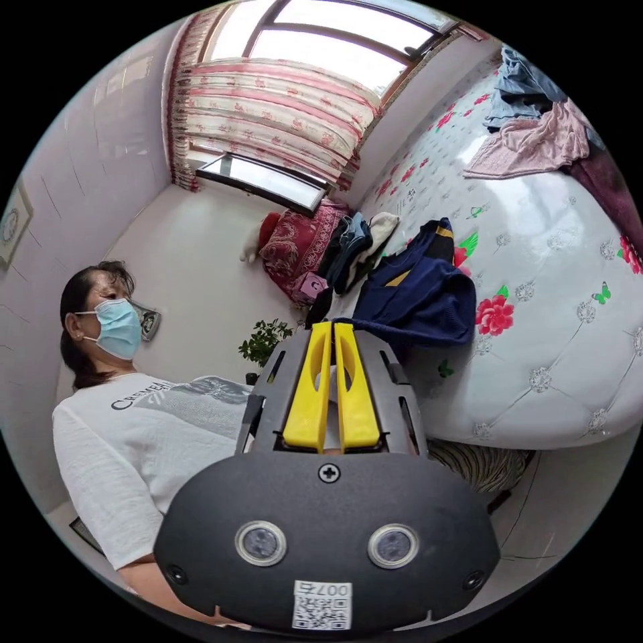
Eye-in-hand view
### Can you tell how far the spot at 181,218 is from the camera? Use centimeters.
172.5

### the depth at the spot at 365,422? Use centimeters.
6.4

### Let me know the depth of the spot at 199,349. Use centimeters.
163.8

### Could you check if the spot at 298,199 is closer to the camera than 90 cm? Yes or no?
no

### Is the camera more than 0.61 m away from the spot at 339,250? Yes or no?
yes

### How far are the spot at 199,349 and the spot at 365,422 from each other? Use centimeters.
201.4

